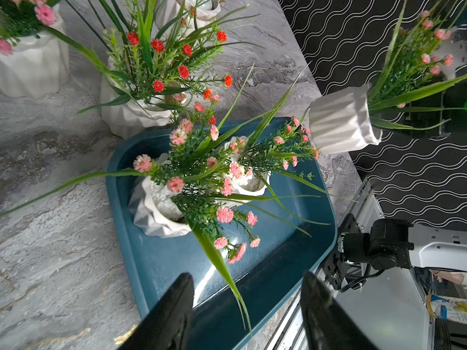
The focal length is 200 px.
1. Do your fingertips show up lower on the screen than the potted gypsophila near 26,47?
yes
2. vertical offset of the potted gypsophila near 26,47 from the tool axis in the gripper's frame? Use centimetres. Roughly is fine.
up 10
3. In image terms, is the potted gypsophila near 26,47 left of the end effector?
yes
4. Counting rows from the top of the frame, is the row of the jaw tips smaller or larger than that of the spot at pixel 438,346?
smaller
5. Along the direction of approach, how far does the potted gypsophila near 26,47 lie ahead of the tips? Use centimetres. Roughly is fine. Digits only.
14
